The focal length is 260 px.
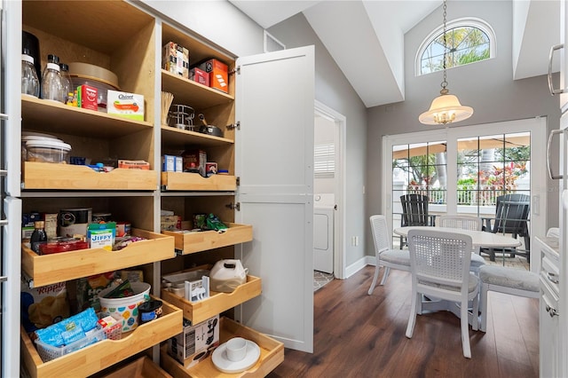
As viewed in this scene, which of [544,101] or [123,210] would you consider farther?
[544,101]

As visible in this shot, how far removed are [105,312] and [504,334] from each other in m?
2.75

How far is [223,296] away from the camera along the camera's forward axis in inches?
56.9

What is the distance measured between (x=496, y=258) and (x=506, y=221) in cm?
50

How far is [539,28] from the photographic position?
2.29m

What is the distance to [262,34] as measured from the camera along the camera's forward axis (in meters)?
1.97

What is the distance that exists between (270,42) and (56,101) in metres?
1.63

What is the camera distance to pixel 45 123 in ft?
4.28

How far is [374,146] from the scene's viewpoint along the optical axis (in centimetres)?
407

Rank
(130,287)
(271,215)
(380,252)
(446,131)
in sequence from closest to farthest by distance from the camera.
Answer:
(130,287) < (271,215) < (380,252) < (446,131)

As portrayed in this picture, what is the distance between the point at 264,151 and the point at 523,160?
10.8ft

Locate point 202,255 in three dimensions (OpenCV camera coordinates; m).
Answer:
(-0.63, 0.51, 2.03)

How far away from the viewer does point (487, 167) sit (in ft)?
11.0

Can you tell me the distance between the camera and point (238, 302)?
5.03ft

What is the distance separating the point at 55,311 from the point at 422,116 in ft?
10.0

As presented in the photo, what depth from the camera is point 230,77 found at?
73.0 inches

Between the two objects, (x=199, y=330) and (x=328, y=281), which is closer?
(x=199, y=330)

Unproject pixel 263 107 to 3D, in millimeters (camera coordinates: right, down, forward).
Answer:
(-140, -546, 1755)

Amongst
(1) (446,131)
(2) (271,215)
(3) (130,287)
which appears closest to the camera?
(3) (130,287)

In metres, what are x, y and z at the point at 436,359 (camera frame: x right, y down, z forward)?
(1.03, 1.15, 1.76)

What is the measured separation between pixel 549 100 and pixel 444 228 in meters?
1.85

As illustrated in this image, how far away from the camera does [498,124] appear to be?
10.6 ft

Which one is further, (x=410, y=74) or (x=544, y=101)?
(x=410, y=74)
